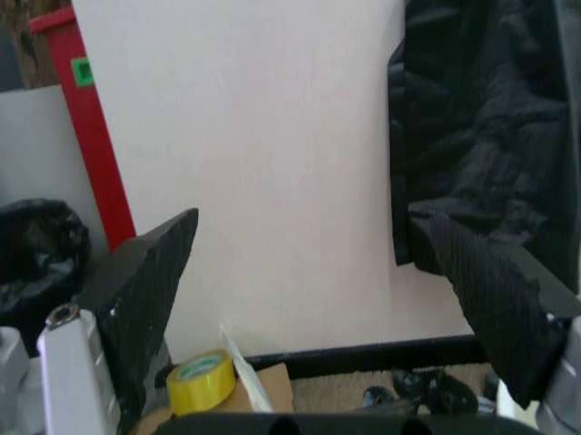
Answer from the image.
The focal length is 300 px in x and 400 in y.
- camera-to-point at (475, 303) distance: 9.6 centimeters
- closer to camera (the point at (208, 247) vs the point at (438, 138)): the point at (438, 138)
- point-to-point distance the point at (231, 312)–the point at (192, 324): 8.8 centimeters
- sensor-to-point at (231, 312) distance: 58.1 centimeters
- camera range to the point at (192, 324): 59.3 centimeters
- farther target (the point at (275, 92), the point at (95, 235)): the point at (95, 235)
